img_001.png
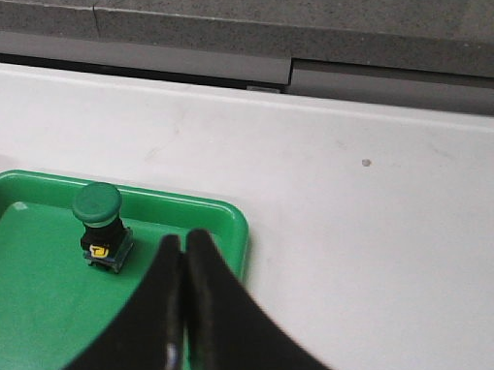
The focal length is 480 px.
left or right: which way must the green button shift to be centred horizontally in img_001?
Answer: right
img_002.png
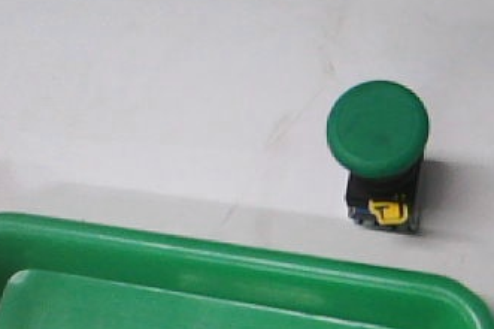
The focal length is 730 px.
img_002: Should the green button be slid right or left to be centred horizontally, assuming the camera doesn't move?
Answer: left
